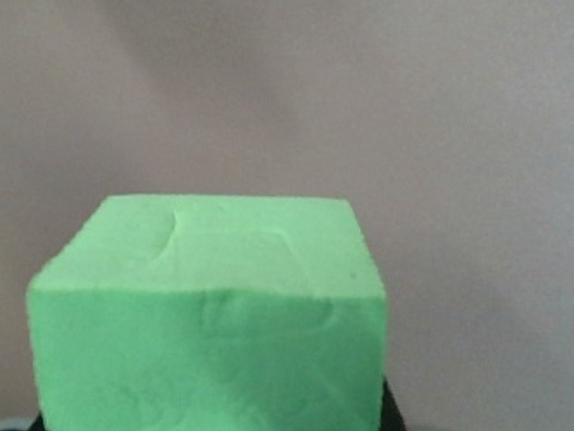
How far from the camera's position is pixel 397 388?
33.6 centimetres

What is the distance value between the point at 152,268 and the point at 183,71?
0.682 feet

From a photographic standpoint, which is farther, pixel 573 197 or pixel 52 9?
pixel 52 9

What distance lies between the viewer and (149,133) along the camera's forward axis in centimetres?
32.2

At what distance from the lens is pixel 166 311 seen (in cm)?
10.8

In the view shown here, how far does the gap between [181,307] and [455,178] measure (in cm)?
20.8

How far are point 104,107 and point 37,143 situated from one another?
4.6 cm

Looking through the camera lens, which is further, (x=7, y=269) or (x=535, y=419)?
(x=7, y=269)

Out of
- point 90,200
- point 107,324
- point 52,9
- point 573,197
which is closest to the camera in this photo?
point 107,324

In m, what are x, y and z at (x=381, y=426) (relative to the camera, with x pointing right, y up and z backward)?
(0.017, -0.039, -0.128)

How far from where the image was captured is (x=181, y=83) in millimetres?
308

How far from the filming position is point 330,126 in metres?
0.298

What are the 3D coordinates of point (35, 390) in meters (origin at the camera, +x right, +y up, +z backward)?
(-0.148, -0.102, -0.399)

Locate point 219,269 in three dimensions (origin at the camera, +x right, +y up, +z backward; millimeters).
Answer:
(-12, -9, -115)

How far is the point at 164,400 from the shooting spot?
0.113 metres

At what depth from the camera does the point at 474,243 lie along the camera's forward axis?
301mm

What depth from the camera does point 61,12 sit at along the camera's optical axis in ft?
1.018

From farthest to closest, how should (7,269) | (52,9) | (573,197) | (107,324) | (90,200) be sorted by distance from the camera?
(7,269)
(90,200)
(52,9)
(573,197)
(107,324)

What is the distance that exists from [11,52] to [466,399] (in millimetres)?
280

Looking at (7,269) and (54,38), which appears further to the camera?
(7,269)

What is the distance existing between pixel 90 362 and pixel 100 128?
234mm

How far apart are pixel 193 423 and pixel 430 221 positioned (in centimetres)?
20.6

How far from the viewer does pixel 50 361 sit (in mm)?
112
